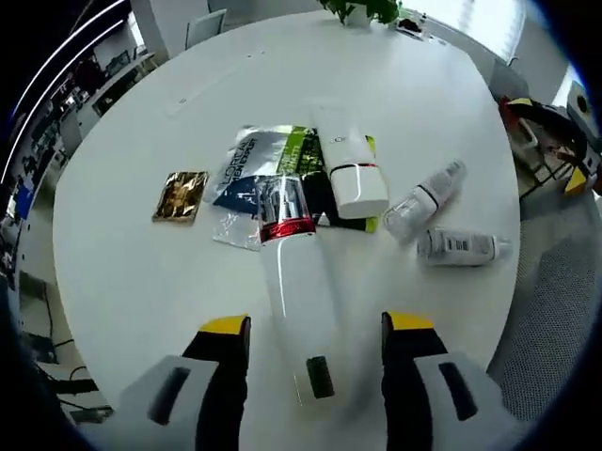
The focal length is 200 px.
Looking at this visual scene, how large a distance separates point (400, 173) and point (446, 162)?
8.3cm

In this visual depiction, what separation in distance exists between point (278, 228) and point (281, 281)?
0.034m

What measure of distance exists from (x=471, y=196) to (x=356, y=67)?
0.321 metres

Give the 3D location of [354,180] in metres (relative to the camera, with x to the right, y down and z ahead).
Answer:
(0.036, -0.033, 0.144)

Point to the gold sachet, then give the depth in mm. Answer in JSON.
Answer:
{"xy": [181, 195], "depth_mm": 185}

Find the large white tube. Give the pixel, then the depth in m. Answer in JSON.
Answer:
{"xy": [299, 282], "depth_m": 0.121}

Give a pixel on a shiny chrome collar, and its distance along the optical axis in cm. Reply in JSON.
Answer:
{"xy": [282, 199], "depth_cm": 14.1}

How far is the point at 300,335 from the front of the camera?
0.358 feet

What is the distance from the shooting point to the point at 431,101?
0.254 m

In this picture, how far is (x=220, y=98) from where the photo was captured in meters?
0.259

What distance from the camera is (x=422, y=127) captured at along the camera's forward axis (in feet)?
0.727

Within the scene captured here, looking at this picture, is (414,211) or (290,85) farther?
(290,85)

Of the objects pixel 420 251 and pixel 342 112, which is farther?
pixel 342 112

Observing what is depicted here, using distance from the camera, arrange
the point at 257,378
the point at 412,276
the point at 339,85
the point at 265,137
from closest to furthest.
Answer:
the point at 257,378, the point at 412,276, the point at 265,137, the point at 339,85

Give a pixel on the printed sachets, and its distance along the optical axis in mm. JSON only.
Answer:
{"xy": [249, 164], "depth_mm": 190}

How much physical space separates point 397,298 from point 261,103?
29.0 cm

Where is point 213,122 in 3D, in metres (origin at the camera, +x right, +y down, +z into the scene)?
(-0.131, -0.145, 0.232)

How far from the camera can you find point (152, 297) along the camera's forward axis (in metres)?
0.146

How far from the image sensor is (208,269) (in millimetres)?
157

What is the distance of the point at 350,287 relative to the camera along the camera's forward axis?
0.150 meters

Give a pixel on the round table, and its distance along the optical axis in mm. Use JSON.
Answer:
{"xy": [140, 234], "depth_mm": 171}

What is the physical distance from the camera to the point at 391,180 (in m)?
0.186
